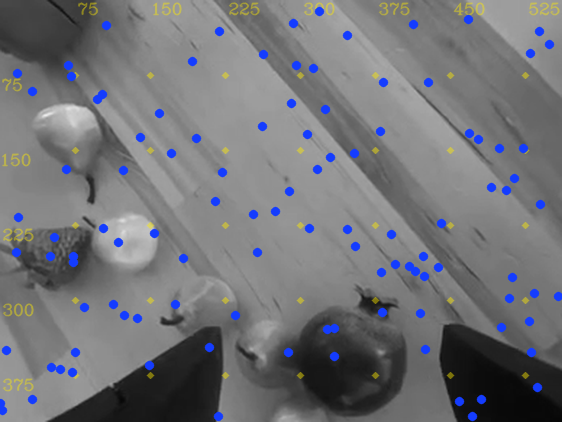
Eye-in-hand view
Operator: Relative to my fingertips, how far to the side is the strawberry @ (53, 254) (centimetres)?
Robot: 13.5 centimeters to the left
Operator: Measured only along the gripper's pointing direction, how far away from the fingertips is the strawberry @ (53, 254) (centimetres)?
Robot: 12.8 centimeters
